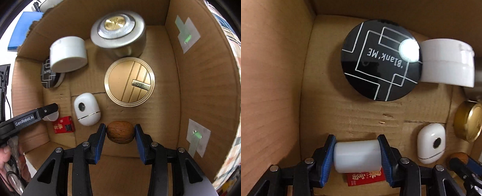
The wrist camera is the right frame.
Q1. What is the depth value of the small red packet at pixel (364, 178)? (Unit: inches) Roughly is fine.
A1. approximately 5 in

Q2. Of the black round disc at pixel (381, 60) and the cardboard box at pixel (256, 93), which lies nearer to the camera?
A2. the cardboard box

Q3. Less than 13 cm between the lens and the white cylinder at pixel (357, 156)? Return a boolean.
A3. true

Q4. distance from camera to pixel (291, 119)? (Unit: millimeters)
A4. approximately 95 mm

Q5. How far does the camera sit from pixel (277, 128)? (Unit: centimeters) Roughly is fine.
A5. approximately 7 cm

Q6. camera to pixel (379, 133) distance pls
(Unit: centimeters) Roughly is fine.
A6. approximately 13 cm

